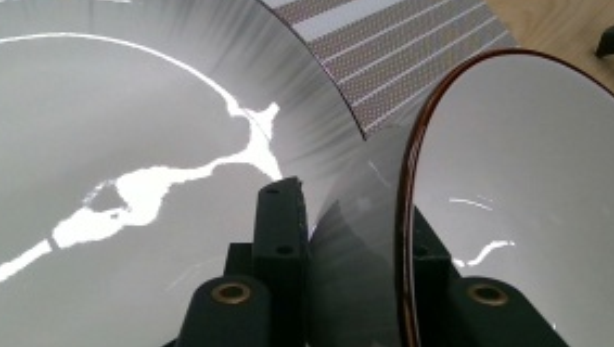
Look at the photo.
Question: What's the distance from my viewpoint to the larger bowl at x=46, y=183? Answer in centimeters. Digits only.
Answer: 14.4

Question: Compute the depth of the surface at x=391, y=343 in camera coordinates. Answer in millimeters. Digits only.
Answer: 70

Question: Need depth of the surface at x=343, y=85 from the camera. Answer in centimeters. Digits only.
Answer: 23.0

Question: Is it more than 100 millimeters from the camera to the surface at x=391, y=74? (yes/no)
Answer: Yes.

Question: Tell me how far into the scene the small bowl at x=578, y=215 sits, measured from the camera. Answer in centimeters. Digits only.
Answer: 17.4

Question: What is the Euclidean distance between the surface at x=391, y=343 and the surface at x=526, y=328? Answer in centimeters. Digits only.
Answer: 1.9

